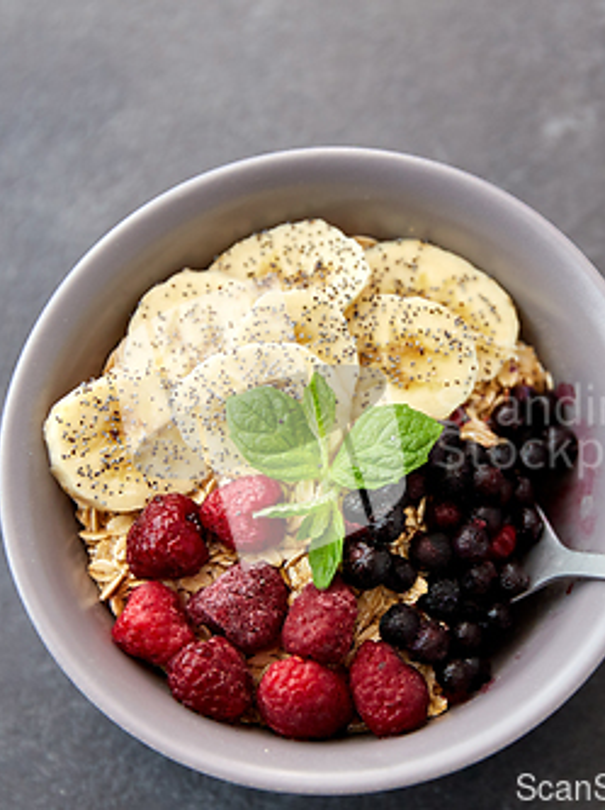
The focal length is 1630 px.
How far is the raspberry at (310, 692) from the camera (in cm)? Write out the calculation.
Endpoints: (256, 697), (351, 698)
Physical size ~ 2.1 cm
Size in the image = sqrt((351 - 256)**2 + (698 - 697)**2) = 95 px
Distance from the camera = focal length * physical size / size in the image = 1630 * 2.1 / 95 = 36.0 cm
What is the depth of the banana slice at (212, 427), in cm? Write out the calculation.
Endpoints: (295, 343), (219, 475)
Physical size ~ 3.5 cm
Size in the image = sqrt((295 - 219)**2 + (475 - 343)**2) = 152 px
Distance from the camera = focal length * physical size / size in the image = 1630 * 3.5 / 152 = 37.5 cm
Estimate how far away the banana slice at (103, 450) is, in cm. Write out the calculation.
Endpoints: (60, 398), (145, 504)
Physical size ~ 3.1 cm
Size in the image = sqrt((145 - 60)**2 + (504 - 398)**2) = 136 px
Distance from the camera = focal length * physical size / size in the image = 1630 * 3.1 / 136 = 37.2 cm
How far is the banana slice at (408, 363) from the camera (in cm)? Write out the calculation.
Endpoints: (358, 354), (477, 354)
Physical size ~ 2.9 cm
Size in the image = 477 - 358 = 119 px
Distance from the camera = focal length * physical size / size in the image = 1630 * 2.9 / 119 = 39.7 cm
